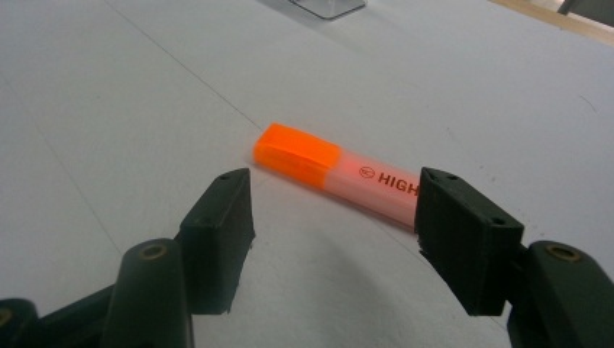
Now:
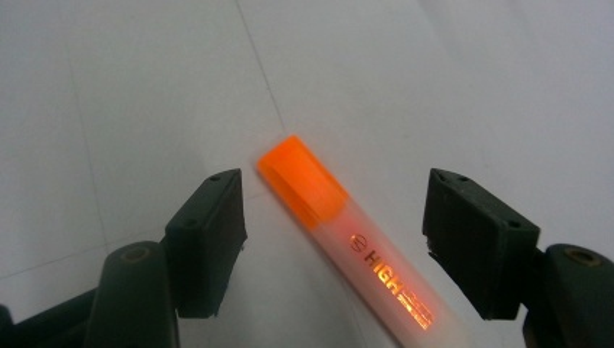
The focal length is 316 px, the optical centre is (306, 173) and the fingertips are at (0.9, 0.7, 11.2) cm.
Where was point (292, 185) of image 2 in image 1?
[290, 151]
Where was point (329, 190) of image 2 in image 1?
[323, 146]
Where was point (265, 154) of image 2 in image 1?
[257, 141]
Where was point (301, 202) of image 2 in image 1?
[304, 160]
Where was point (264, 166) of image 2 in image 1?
[260, 149]
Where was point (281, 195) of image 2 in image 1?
[284, 168]
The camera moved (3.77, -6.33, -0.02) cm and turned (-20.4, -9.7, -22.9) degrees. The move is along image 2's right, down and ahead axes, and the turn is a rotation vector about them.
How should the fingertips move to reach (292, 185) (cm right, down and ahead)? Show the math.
Same point in image 1: (290, 151)
Lens distortion: small
Corrected for the turn = (290, 151) rotated by (20.4, 9.7, 22.9) degrees = (379, 38)
Disparity in y = 38 − 185 = -147 px
Pixels from centre = 38 − 173 = -135 px
Depth = (focal length × move down − pixels from centre × move ahead) / disparity = (316 × (-6.33) − (-135) × (-0.02)) / (-147) = (-2000.28 − 2.7) / (-147) = -2002.98 / (-147) = 13.6 cm
Right of the camera = (x − centre x) × depth / focal length = (292 − 306) × 13.6 / 316 = -0.6 cm
Down from the camera = (y − centre y) × depth / focal length = (185 − 173) × 13.6 / 316 = 0.5 cm
From the fingertips = (right, down, depth) − fingertips = (-0.6, 0.5, 13.6) − (0.9, 0.7, 11.2) = (-1.5, -0.2, 2.4) cm
Would closing now pinch that exact spot? no
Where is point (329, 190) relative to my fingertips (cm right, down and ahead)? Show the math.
Same point in image 1: (323, 146)
Lens distortion: small
Corrected for the turn = (323, 146) rotated by (20.4, 9.7, 22.9) degrees = (416, 46)
Disparity in y = 46 − 190 = -144 px
Pixels from centre = 46 − 173 = -127 px
Depth = (focal length × move down − pixels from centre × move ahead) / disparity = (316 × (-6.33) − (-127) × (-0.02)) / (-144) = (-2000.28 − 2.54) / (-144) = -2002.82 / (-144) = 13.9 cm
Right of the camera = (x − centre x) × depth / focal length = (329 − 306) × 13.9 / 316 = 1.0 cm
Down from the camera = (y − centre y) × depth / focal length = (190 − 173) × 13.9 / 316 = 0.7 cm
From the fingertips = (right, down, depth) − fingertips = (1.0, 0.7, 13.9) − (0.9, 0.7, 11.2) = (0.1, 0.0, 2.7) cm
Would closing now pinch that exact spot? no
